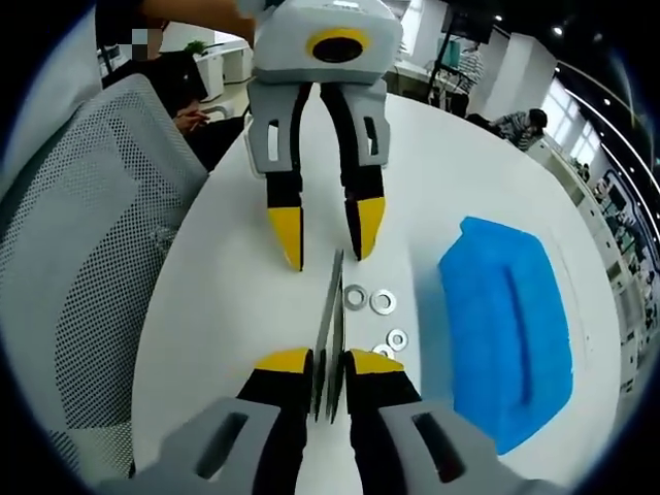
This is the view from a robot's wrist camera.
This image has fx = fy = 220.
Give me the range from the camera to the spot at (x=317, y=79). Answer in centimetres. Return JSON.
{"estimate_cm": 9.8}
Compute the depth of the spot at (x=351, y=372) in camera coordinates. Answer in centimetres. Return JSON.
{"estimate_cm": 8.4}
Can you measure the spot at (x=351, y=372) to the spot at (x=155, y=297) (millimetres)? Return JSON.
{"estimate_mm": 151}
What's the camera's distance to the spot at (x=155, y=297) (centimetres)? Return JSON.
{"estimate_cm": 12.5}
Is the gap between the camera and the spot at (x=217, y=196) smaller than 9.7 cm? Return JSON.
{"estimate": false}
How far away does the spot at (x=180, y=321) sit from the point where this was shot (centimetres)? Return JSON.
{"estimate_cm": 12.1}
